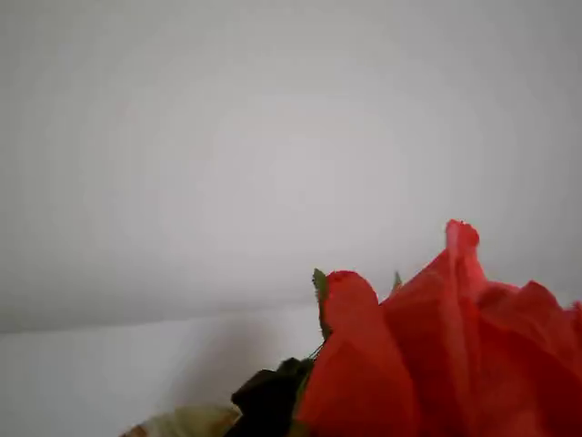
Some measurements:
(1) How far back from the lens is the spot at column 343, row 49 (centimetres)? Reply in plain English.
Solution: Measured from the camera, the spot at column 343, row 49 is 38.3 cm away.
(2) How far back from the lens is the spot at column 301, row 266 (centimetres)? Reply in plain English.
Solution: Measured from the camera, the spot at column 301, row 266 is 48.6 cm away.
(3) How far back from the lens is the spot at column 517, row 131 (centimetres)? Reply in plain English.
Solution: Measured from the camera, the spot at column 517, row 131 is 43.7 cm away.
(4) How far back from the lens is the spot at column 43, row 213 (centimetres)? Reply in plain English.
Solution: Measured from the camera, the spot at column 43, row 213 is 42.0 cm away.
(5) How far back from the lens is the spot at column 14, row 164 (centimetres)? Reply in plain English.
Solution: Measured from the camera, the spot at column 14, row 164 is 39.4 cm away.
